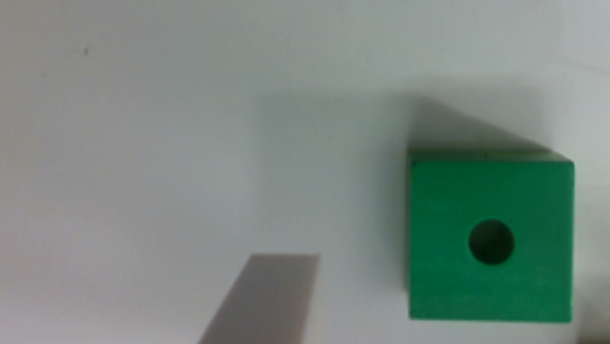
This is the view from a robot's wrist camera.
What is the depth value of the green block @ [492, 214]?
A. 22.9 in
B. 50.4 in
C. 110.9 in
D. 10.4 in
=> D.
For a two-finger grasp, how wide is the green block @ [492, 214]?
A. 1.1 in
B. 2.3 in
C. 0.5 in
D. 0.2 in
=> B.
